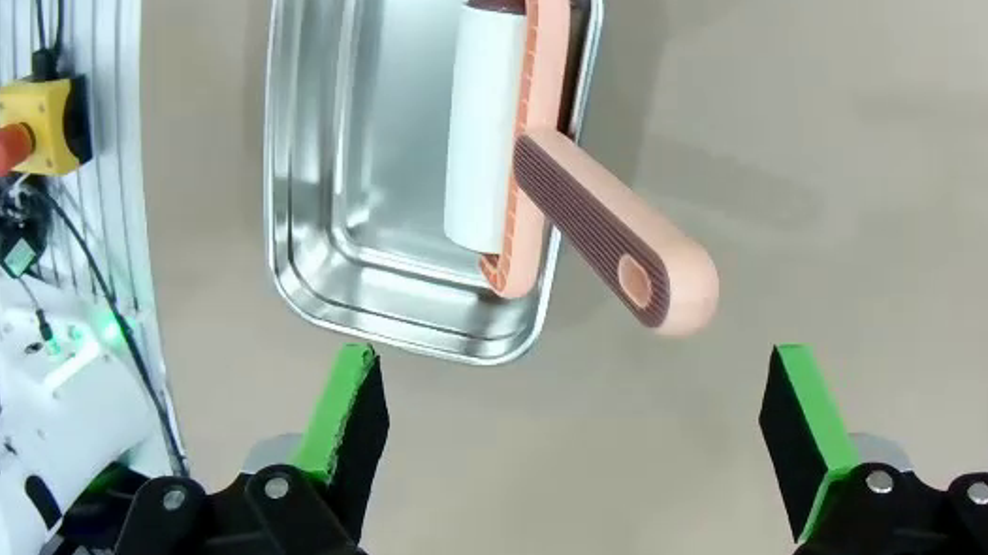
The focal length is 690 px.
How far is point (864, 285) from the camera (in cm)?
32.8
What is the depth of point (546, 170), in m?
0.227
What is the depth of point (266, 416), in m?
0.389
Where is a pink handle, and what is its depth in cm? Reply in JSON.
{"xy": [599, 226], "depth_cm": 19.4}
